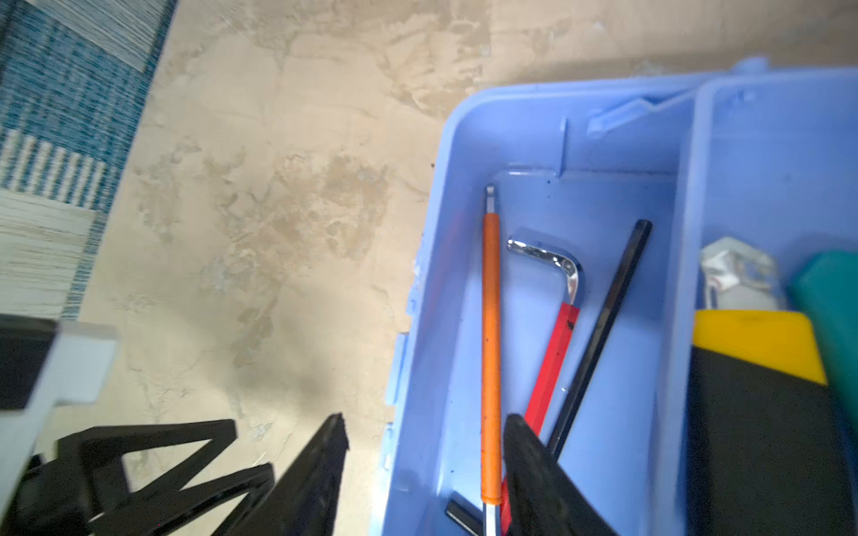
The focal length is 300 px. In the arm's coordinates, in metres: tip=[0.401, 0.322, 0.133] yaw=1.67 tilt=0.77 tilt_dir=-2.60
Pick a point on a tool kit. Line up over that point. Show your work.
Tool kit: at (603, 121)
Spot straight below the gripper: (483, 386)
Error right in the picture ≈ 0.070 m
Error up in the picture ≈ 0.117 m
Picture right, in the arm's axes = (cos(yaw), sin(yaw)) = (cos(1.67), sin(1.67)) = (-0.099, 0.995)
Picture up, in the arm's axes = (-sin(yaw), cos(yaw)) = (-0.995, -0.099)
Move = error right * picture right + error up * picture up = 0.070 * (-0.099, 0.995) + 0.117 * (-0.995, -0.099) = (-0.123, 0.058) m
Target = tip + move = (0.401, 0.322) + (-0.123, 0.058) = (0.278, 0.380) m
Distance to move = sqrt((-0.123)^2 + 0.058^2) = 0.136 m
Already lined up (within 0.02 m)? 0.136 >= 0.02, so no
